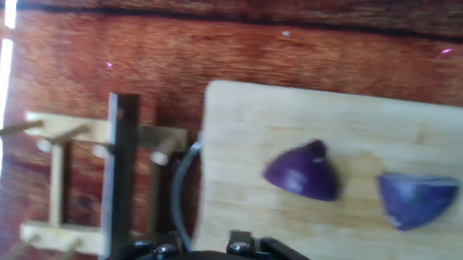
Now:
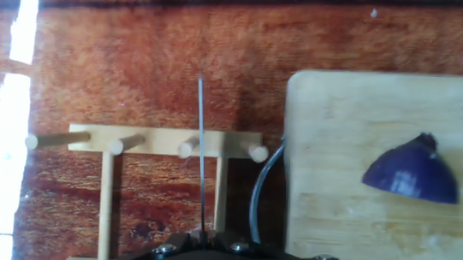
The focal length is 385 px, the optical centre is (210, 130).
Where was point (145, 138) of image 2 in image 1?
[88, 129]
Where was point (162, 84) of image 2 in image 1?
[102, 80]
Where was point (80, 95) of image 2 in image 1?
[34, 85]
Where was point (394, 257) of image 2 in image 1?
[283, 236]
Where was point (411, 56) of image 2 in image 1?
[315, 73]
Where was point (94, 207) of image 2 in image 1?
[44, 179]
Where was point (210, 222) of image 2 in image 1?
[141, 198]
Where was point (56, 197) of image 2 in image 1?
[13, 169]
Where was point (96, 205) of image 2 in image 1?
[46, 178]
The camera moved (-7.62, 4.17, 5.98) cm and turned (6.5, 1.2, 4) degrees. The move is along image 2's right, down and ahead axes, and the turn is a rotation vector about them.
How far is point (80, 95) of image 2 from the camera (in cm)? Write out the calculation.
Same point in image 1: (34, 85)
Lens distortion: small
Without the rotation = (34, 85) rotated by (-6.5, -1.2, -4) degrees = (24, 141)
Disparity in x = 24 − 80 = -56 px
Pixels from centre = 24 − 210 = -186 px
Depth = (focal length × move right − pixels from centre × move ahead) ÷ disparity = (385 × (-7.62) − (-186) × 5.98) ÷ (-56) = (-2933.7 − (-1112.28)) ÷ (-56) = -1821.42 ÷ (-56) = 32.5 cm
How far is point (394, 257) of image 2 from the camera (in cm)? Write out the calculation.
Same point in image 1: (283, 236)
Lens distortion: small
Without the rotation = (283, 236) rotated by (-6.5, -1.2, -4) degrees = (286, 279)
Disparity in x = 286 − 394 = -108 px
Pixels from centre = 286 − 210 = 76 px
Depth = (focal length × move right − pixels from centre × move ahead) ÷ disparity = (385 × (-7.62) − 76 × 5.98) ÷ (-108) = (-2933.7 − 454.48) ÷ (-108) = -3388.18 ÷ (-108) = 31.4 cm
